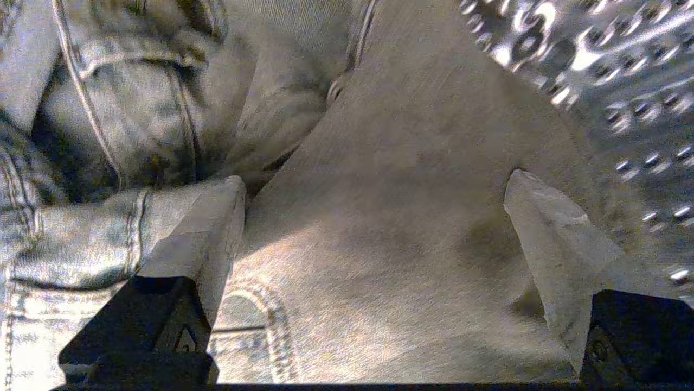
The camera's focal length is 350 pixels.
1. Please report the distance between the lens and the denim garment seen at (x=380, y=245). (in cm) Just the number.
15
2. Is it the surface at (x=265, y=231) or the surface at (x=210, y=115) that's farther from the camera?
surface at (x=210, y=115)
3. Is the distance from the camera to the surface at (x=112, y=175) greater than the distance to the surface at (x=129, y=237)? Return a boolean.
true
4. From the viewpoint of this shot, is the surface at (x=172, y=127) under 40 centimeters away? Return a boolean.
true
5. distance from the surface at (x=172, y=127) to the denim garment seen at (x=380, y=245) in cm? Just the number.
12
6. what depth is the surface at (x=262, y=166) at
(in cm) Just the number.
17
